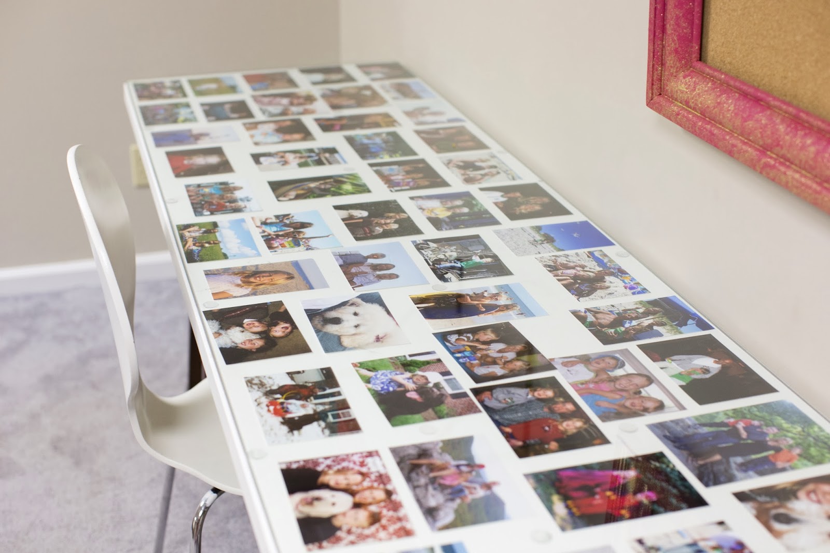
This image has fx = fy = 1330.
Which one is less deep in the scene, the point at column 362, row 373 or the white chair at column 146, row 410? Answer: point at column 362, row 373
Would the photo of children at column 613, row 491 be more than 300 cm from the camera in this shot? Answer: nope
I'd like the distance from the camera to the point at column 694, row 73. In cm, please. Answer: 154.9
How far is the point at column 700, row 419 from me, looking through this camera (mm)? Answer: 1379
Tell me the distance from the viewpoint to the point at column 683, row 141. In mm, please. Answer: 1606
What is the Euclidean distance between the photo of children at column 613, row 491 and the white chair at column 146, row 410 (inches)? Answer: 28.3
